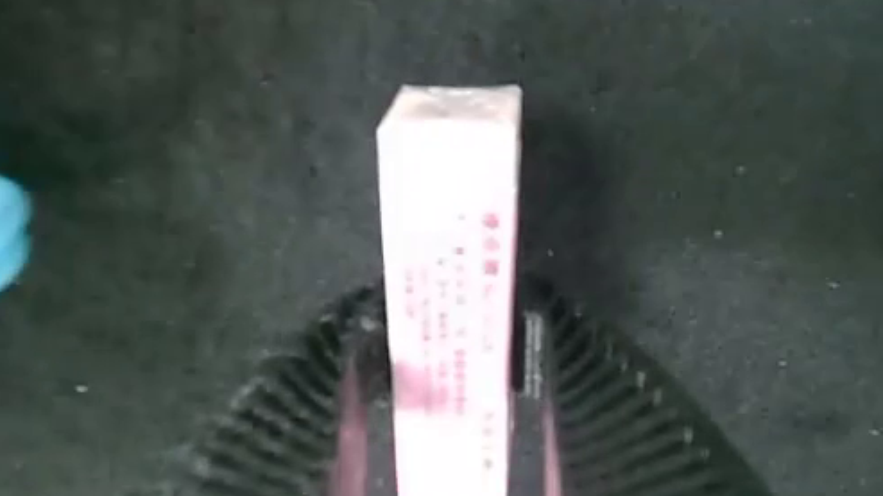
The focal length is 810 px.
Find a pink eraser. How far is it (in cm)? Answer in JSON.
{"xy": [448, 142], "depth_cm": 10.0}
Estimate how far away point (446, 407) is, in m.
0.123
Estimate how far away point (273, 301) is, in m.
0.145
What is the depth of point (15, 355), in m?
0.153
